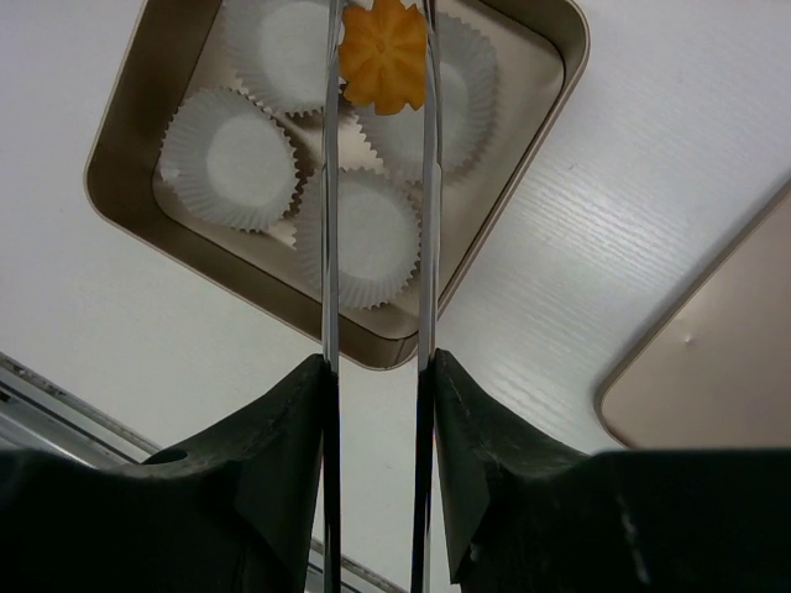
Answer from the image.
Question: Can you tell whether the white paper cup at (226, 161) is broader than 5 centimetres? Answer yes or no.
Answer: yes

Question: what is distance of the tray at (177, 56) to the camera
Use cm. Just the number.
Answer: 25.0

Question: What depth would a depth sensor at the camera report for the white paper cup at (226, 161)? Use cm. Just the number.
Answer: 27.5

